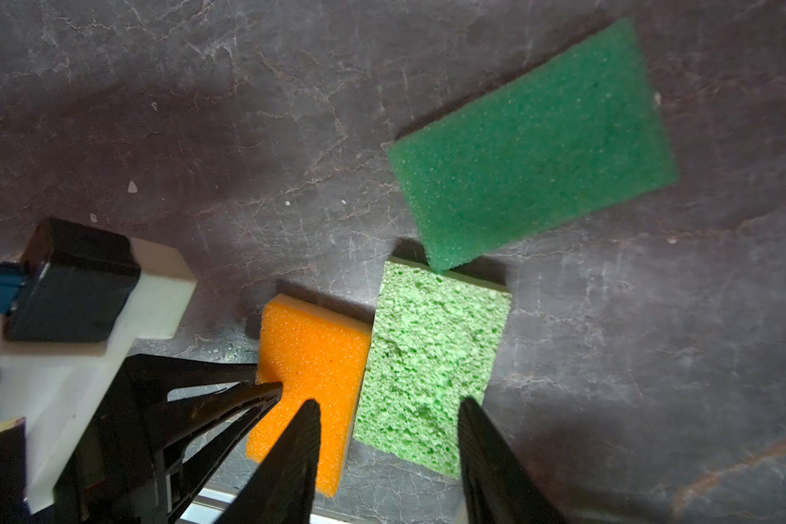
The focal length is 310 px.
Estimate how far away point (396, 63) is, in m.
0.169
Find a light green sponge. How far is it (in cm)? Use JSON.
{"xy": [441, 316], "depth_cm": 17.1}
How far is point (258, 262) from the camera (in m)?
0.212
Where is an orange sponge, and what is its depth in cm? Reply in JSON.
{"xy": [313, 343], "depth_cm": 19.3}
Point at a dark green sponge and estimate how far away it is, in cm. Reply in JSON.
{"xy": [556, 147], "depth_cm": 14.2}
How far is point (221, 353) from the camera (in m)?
0.234
